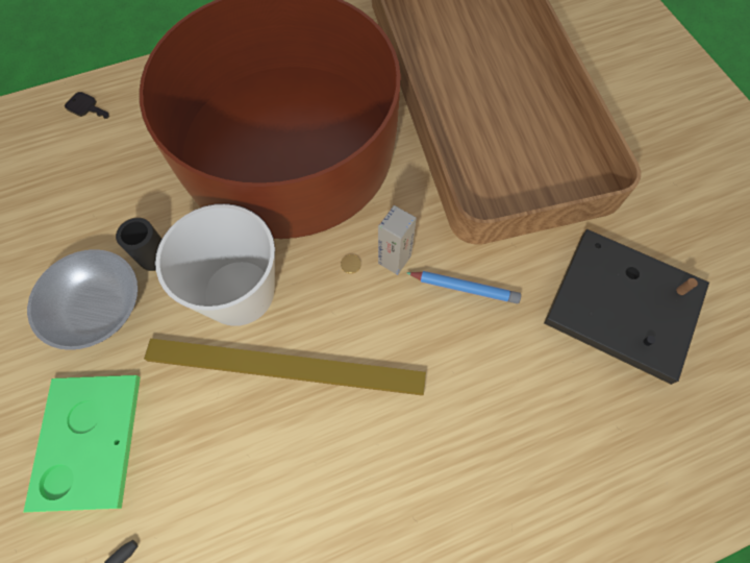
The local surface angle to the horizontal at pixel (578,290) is 0°.
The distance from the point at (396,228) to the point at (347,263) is 0.08 metres.
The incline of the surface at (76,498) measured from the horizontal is 0°.
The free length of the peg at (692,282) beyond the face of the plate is 0.02 metres.
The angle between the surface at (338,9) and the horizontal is 90°.
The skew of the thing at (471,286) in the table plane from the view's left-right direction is 14°.
